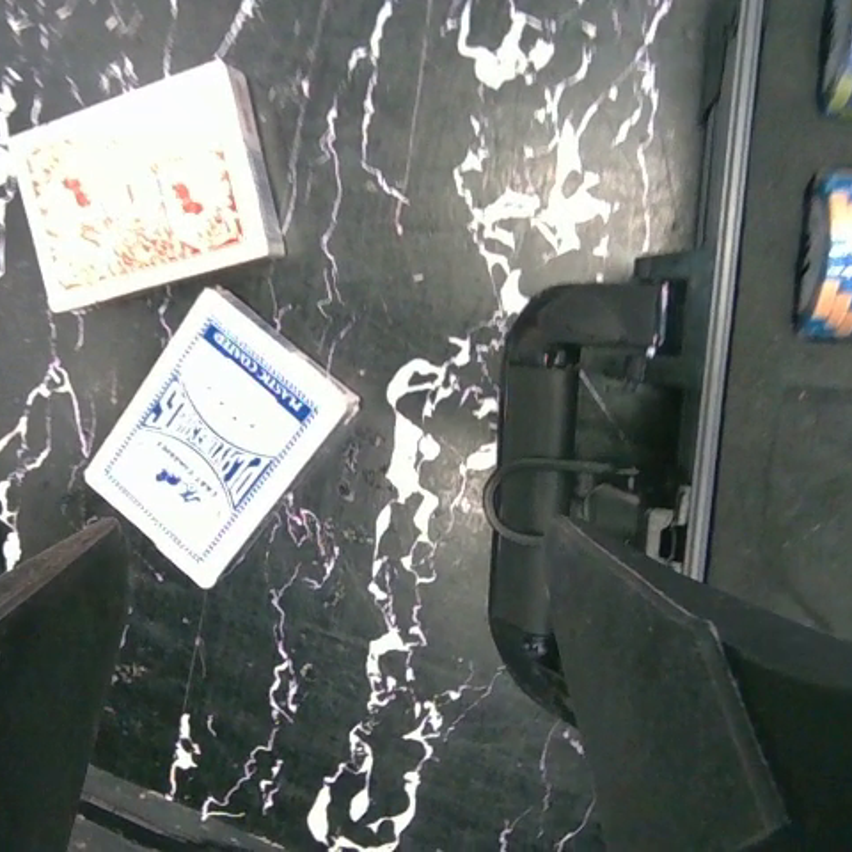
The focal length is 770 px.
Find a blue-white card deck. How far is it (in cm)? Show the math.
Location: (228, 421)
Endpoints: (143, 381), (282, 495)
Size in the image = √((282 - 143)² + (495 - 381)²) = 180 px
Physical size ≈ 6.6 cm
Depth = focal length × physical size / size in the image = 770 × 6.6 / 180 = 28.2 cm
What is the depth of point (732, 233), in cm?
18.9
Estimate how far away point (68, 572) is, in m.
0.117
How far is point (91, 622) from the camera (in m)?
0.126
